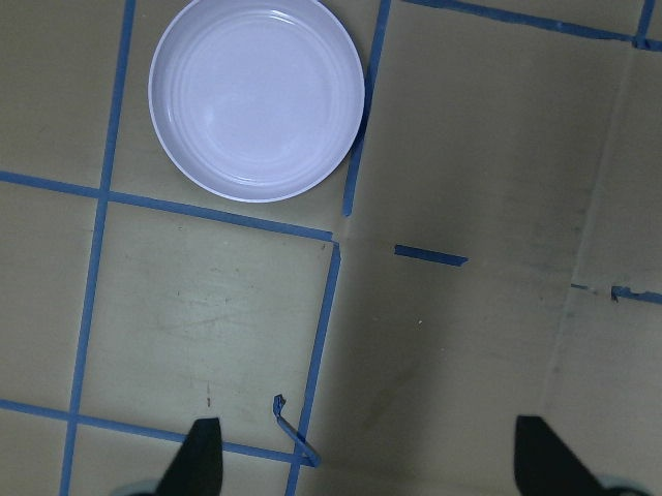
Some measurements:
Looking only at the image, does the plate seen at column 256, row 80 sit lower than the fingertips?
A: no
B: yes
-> A
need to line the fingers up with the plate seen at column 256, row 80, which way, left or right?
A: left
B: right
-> A
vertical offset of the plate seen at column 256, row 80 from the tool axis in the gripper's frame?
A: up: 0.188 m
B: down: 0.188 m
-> A
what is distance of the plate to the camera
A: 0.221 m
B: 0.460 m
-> B
